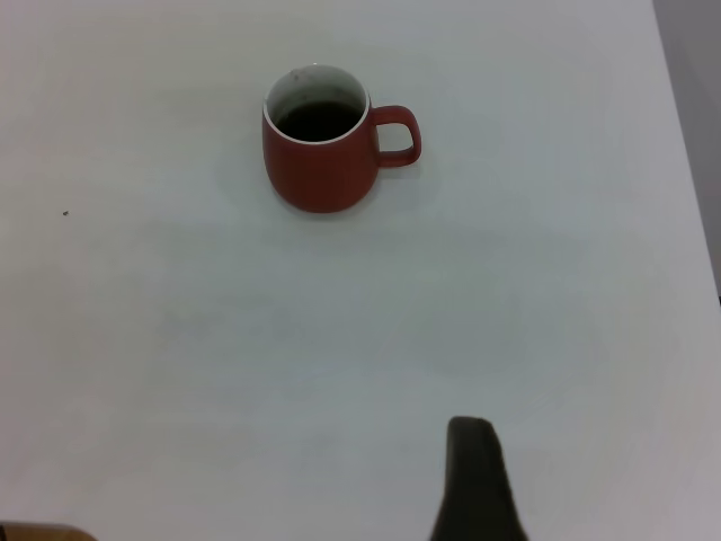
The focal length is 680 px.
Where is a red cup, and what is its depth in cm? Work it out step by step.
Pixel: (319, 175)
Edge pixels: (289, 73), (370, 188)
Apparent size = √((370 - 289)² + (188 - 73)²) = 141 px
True size ≈ 11.0 cm
Distance = focal length × true size / apparent size = 680 × 11.0 / 141 = 53.0 cm
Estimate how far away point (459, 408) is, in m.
0.483
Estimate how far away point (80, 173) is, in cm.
57.3
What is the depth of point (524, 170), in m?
0.584
